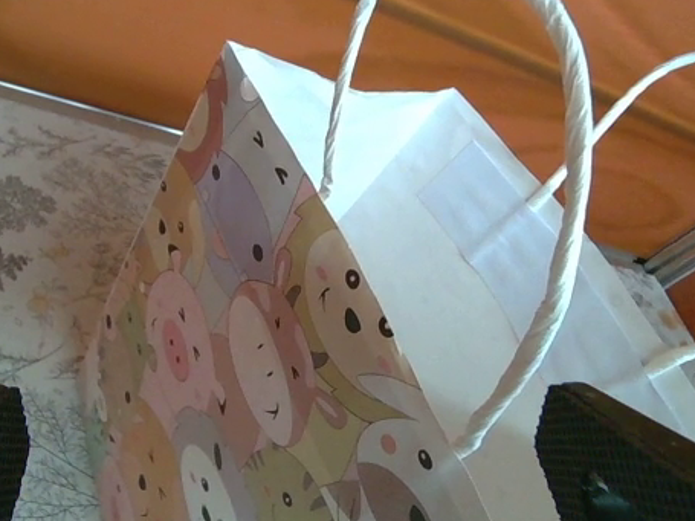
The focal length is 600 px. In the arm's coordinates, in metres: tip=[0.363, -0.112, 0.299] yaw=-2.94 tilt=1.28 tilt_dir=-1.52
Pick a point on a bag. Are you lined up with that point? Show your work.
Bag: at (287, 349)
Going straight down, the gripper lands: below the image
Gap right in the image ≈ 0.033 m
Gap up in the image ≈ 0.056 m
Image right, in the arm's axes = (cos(yaw), sin(yaw)) = (cos(-2.94), sin(-2.94)) = (-0.980, -0.200)
Image up, in the arm's axes = (-sin(yaw), cos(yaw)) = (0.200, -0.980)
Move = gap right × image right + gap up × image up = 0.033 × (-0.980, -0.200) + 0.056 × (0.200, -0.980) = (-0.021, -0.061) m
New position = tip + move = (0.363, -0.112) + (-0.021, -0.061) = (0.342, -0.173) m
Length of the move = √((-0.021)² + (-0.061)²) = 0.065 m
Lined up (within 0.02 m)? 0.065 ≥ 0.02, so no
